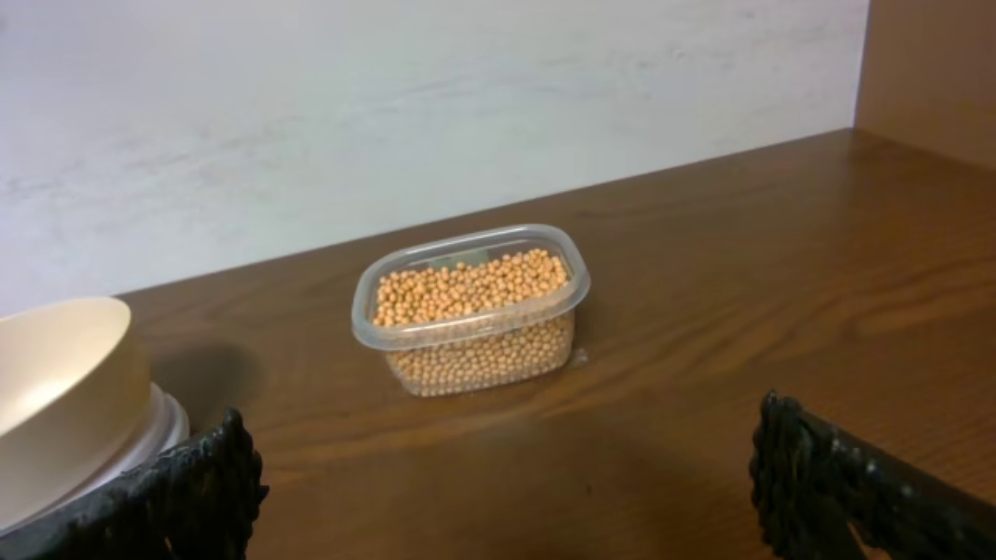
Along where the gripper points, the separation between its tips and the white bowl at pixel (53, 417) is 0.127 meters.
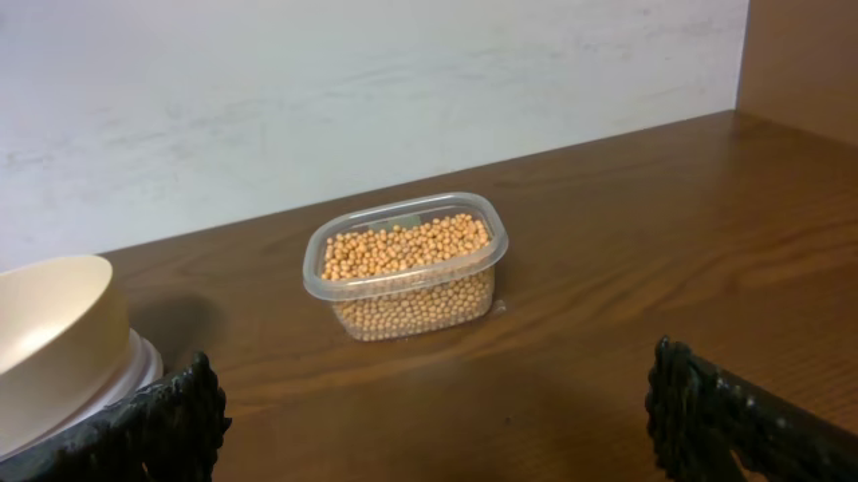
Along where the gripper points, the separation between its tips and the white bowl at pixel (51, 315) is 0.222 meters.
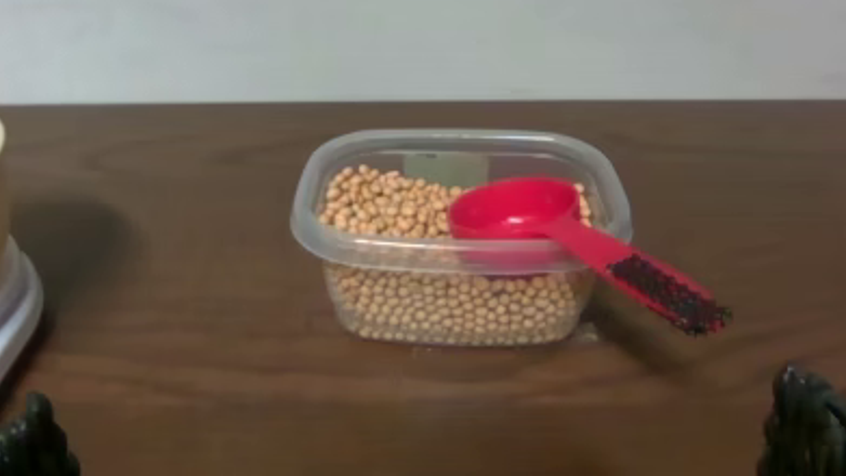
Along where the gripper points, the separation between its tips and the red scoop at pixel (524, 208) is 0.246 meters.
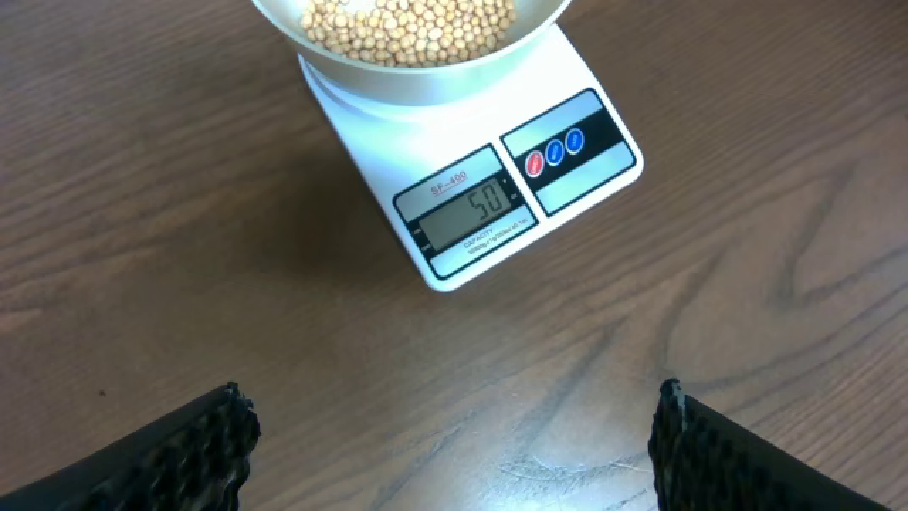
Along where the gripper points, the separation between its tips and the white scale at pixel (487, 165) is 0.196 meters.
